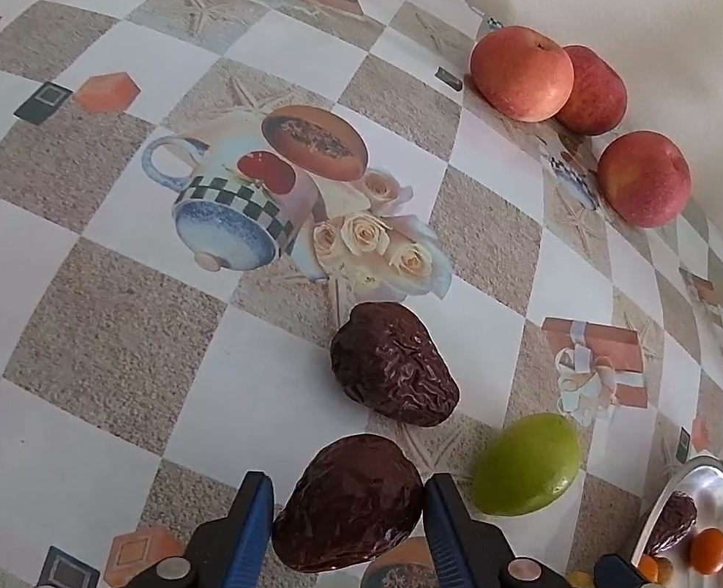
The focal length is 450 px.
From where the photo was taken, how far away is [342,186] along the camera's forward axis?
20.0 centimetres

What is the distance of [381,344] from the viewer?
0.479 ft

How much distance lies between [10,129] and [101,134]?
0.046m

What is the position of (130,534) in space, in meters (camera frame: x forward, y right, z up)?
(0.115, -0.074, -0.075)

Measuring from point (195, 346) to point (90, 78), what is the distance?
144 mm

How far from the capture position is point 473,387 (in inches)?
7.54

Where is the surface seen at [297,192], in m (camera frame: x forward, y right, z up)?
(0.189, -0.027, 0.044)

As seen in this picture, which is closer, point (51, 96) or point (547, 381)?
point (51, 96)

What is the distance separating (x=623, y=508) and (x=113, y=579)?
25.9 cm

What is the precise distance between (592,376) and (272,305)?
0.582 ft

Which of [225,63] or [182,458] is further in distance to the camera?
[225,63]

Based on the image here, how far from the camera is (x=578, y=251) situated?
254mm

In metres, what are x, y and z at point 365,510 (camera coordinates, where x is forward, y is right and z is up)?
(0.101, 0.001, -0.053)

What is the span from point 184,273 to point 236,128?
7.5cm

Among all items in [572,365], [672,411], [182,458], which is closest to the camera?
[182,458]

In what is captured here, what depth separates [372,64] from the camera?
0.803 ft

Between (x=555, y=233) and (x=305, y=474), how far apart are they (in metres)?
0.208

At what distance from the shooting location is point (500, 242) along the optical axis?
0.227 metres

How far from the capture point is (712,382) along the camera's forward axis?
28.9cm

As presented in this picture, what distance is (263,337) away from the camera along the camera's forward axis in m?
0.161

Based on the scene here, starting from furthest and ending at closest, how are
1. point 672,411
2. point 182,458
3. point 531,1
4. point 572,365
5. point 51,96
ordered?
point 531,1
point 672,411
point 572,365
point 51,96
point 182,458

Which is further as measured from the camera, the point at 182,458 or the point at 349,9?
the point at 349,9

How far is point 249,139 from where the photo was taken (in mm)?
190
